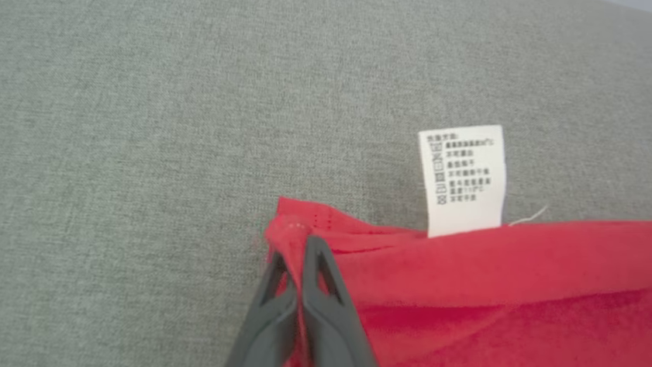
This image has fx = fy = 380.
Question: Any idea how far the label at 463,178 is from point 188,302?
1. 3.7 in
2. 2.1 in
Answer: 1

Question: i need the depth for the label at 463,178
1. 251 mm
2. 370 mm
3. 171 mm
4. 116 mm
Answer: 4

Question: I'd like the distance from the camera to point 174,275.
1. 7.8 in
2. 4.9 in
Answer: 2

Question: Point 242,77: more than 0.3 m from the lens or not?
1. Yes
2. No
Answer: 2

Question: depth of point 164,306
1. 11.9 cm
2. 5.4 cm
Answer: 1

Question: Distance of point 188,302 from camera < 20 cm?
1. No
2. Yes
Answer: 2

